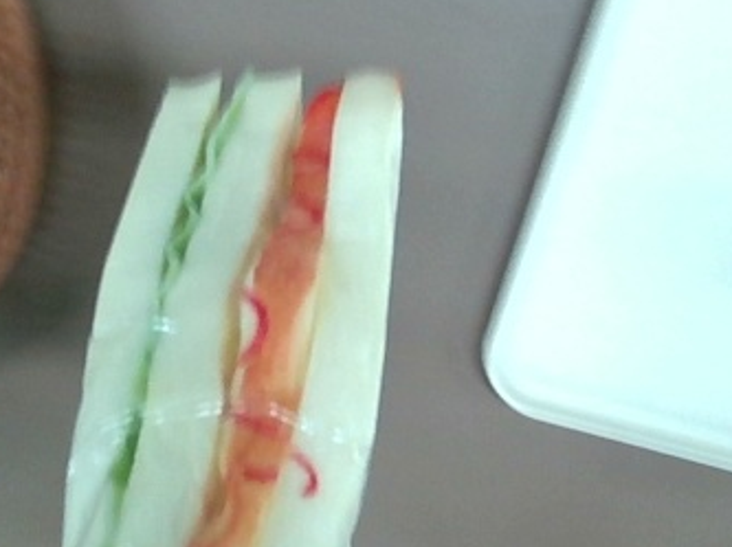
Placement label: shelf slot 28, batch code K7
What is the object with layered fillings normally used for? Eating, as a meal or snack
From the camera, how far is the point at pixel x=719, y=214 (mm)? 413 mm
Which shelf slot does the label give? Slot 28
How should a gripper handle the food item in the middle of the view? Hold it gently so the soft layers don't get squashed or slide apart.
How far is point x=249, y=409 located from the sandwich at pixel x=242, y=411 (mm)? 1 mm
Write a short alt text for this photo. A layered sandwich with colourful fillings near a white object with a rounded corner on a grey surface.
